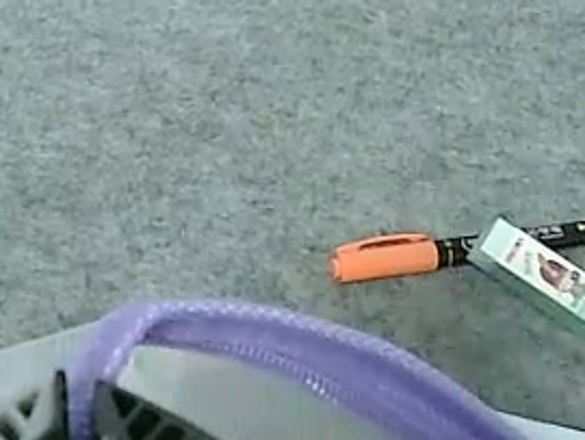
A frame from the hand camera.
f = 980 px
Measured from the camera, the point at (x=232, y=92) is 340 millimeters away.
The point at (x=111, y=389) and the point at (x=339, y=144) are 219 millimeters apart.
The distance from the camera to the point at (x=339, y=144) is 343 millimeters.
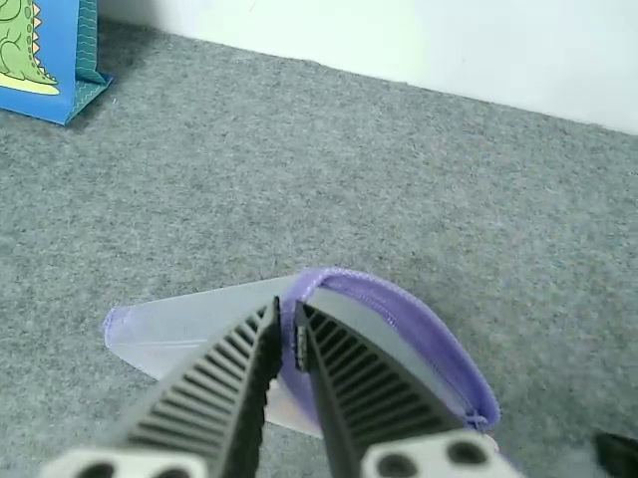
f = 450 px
Measured from the camera, the point at (x=573, y=244) is 347 millimeters away.
The point at (x=133, y=214) and the point at (x=53, y=261) are 54 millimeters apart.
The distance from the camera to the point at (x=424, y=140) is 348 millimeters.
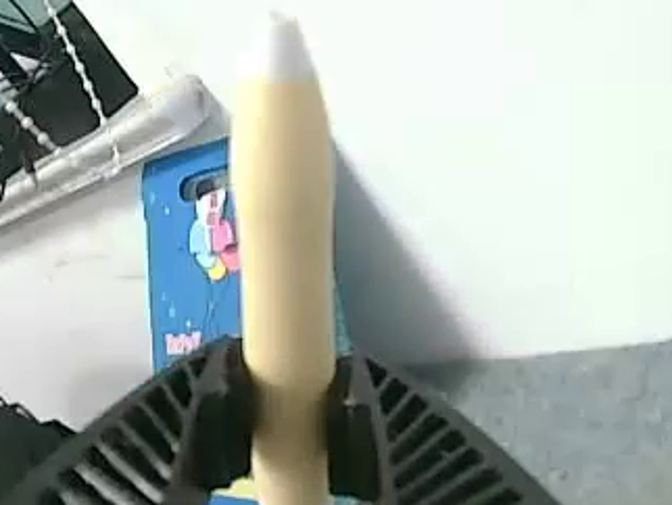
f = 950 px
Measured from the camera, the point at (x=545, y=326) is 628 millimeters away.
The point at (x=209, y=49) and the point at (x=495, y=193) are 220 millimeters apart.
The distance from the camera to the point at (x=172, y=455) is 108 millimeters.
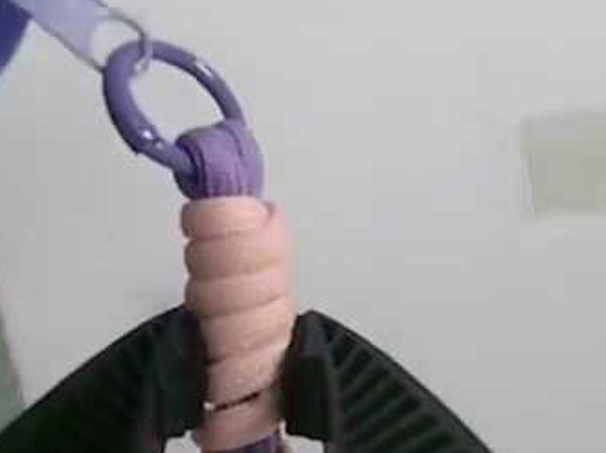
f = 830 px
Measured from the camera, the point at (x=542, y=411) is 497 millimeters away.
The point at (x=388, y=277) and the point at (x=393, y=83) are 112 millimeters apart.
The distance from the camera to the point at (x=388, y=277) is 489 millimeters.
